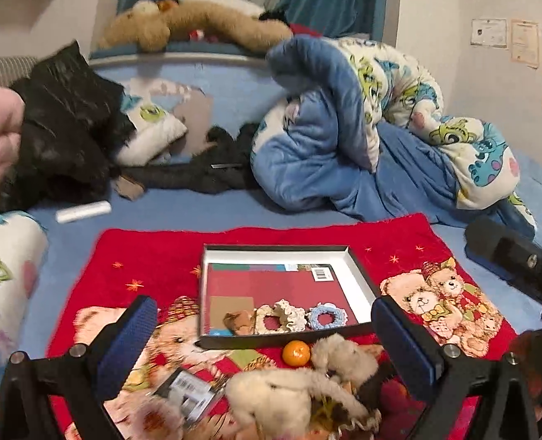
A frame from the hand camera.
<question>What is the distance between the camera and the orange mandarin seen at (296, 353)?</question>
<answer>I'd estimate 31.4 cm.</answer>
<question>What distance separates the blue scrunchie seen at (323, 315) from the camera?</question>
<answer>Maybe 39.8 cm.</answer>
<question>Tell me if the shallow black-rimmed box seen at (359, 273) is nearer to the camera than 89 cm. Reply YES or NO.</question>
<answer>YES</answer>
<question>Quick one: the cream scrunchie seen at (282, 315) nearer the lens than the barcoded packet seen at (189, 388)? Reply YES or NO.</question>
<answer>NO</answer>
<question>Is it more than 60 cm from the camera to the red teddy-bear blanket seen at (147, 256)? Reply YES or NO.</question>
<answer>NO</answer>
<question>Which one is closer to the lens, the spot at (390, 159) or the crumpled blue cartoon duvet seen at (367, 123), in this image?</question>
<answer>Going with the crumpled blue cartoon duvet seen at (367, 123).</answer>
